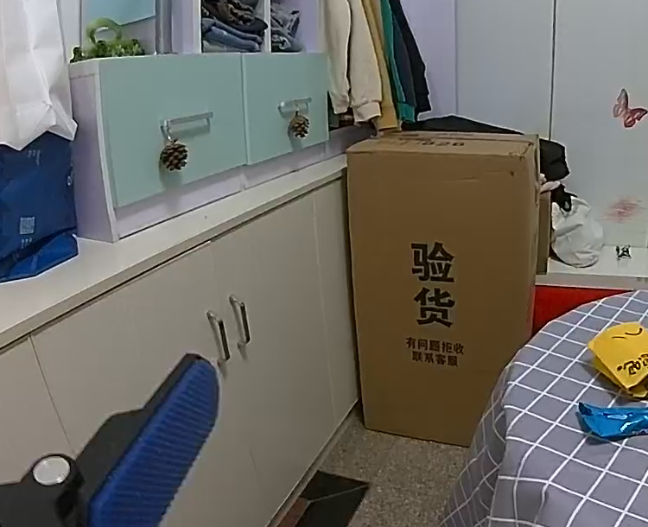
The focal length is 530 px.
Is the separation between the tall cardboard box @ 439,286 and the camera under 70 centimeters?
No
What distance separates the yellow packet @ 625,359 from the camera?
Depth: 45.5 centimeters.
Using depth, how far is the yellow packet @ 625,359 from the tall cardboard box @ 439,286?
Roughly 82.7 centimeters in a straight line.
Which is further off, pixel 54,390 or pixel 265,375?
I'd go with pixel 265,375.
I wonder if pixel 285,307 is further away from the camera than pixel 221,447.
Yes
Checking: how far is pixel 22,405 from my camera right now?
That's 56.9 centimeters.
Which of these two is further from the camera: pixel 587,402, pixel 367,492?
Pixel 367,492, it's more distant.
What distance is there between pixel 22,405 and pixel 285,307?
Looks like 65.0 centimeters.
